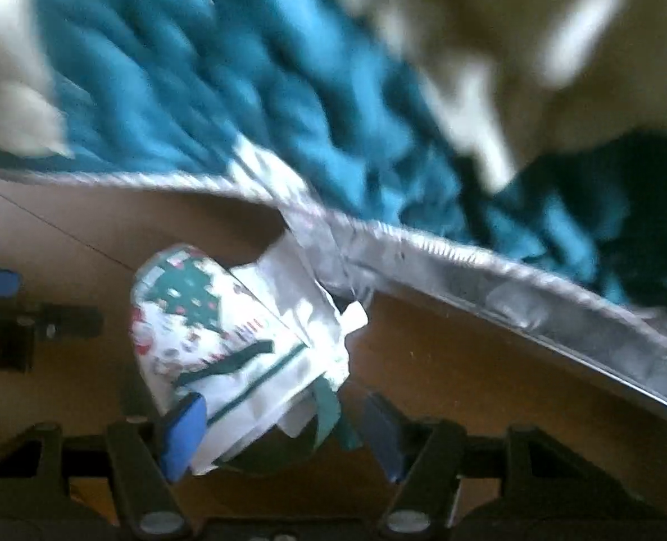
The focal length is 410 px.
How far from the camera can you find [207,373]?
30.0 cm

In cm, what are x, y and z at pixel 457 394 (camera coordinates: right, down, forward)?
(9.7, 9.4, 30.5)

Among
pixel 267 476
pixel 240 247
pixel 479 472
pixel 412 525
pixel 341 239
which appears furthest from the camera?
pixel 240 247

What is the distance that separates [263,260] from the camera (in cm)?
35.5

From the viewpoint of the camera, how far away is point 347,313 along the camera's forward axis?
12.73 inches

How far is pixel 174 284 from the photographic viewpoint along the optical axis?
1.058 feet

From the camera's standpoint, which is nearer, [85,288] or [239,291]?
[239,291]

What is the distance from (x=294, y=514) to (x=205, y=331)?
164 millimetres

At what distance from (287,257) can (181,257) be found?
0.090 m

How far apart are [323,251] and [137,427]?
7.20 inches

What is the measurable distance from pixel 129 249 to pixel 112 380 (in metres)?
0.138

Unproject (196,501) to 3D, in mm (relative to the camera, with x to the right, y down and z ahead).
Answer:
(-113, 196, 303)

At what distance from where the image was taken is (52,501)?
0.160 ft

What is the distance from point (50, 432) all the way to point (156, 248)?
0.346 meters

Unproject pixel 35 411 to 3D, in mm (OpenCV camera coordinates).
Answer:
(-323, 150, 352)

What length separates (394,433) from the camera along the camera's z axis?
10.0 centimetres

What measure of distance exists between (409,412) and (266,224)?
0.208m

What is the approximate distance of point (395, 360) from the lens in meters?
0.321

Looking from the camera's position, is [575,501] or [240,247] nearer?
[575,501]

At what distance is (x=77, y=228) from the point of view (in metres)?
0.424

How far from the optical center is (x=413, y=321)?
0.329 metres

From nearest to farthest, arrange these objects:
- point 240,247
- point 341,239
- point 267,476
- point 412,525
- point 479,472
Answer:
point 412,525, point 479,472, point 341,239, point 267,476, point 240,247

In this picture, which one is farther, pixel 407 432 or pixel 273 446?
pixel 273 446
